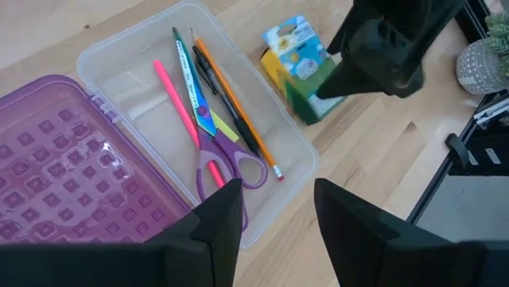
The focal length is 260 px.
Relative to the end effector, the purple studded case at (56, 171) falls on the left.
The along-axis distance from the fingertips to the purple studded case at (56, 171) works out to 3.8 in.
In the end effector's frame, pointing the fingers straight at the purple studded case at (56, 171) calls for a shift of 7.0 in to the left and 1.5 in down.
